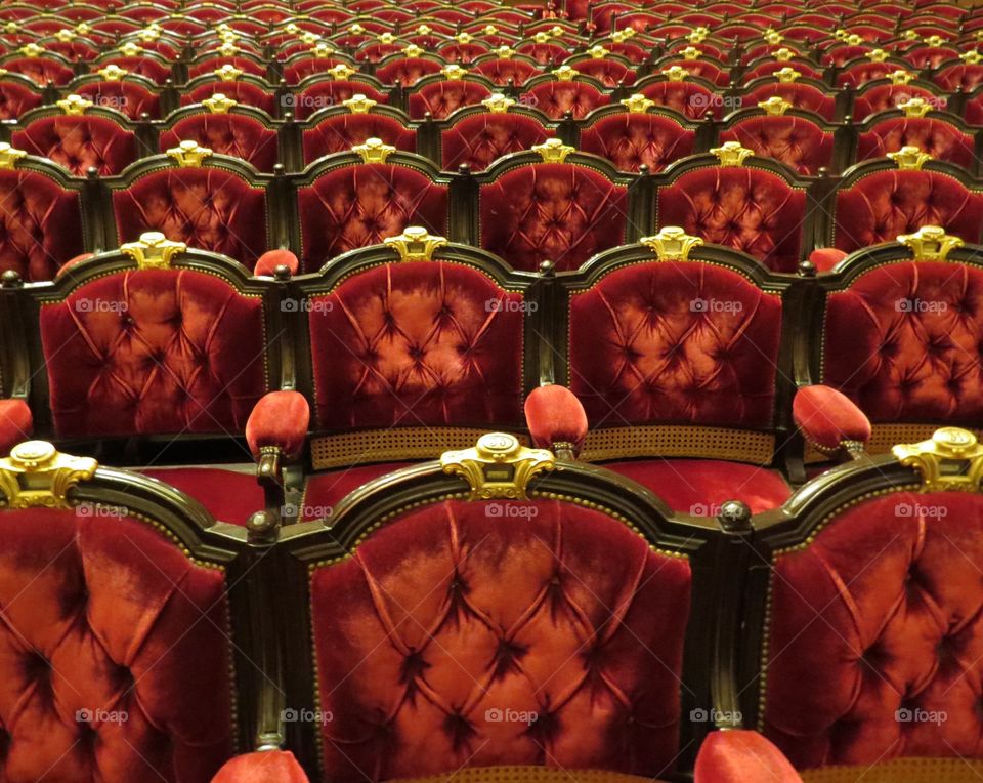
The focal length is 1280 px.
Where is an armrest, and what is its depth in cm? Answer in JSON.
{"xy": [830, 420], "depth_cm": 237.2}
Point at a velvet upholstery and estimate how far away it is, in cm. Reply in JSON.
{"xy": [153, 356], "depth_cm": 243.1}
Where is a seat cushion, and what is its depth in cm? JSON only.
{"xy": [707, 484], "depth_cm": 245.5}
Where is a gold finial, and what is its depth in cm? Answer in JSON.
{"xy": [498, 466], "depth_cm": 175.9}
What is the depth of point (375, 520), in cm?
176.8
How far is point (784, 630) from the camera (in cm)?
180.5
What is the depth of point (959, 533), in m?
1.789
